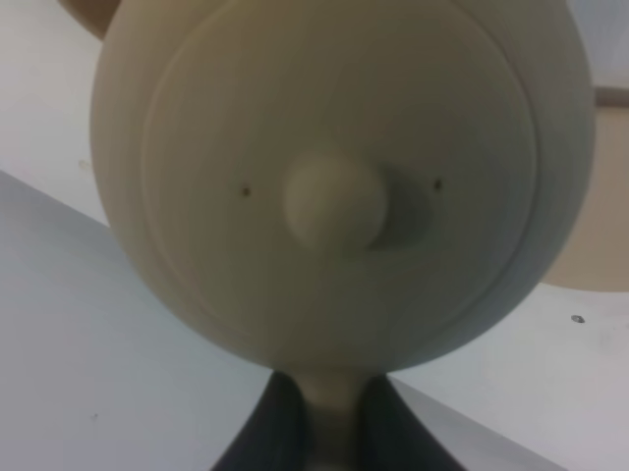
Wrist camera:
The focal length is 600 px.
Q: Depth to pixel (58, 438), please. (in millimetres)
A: 391 mm
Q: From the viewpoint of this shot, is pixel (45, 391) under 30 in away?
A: yep
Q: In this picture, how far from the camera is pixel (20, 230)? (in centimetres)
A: 41.6 cm
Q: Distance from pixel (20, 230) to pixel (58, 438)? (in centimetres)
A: 14.2 cm
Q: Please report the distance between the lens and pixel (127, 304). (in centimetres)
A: 45.2 cm
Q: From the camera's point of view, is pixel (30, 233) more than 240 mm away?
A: yep
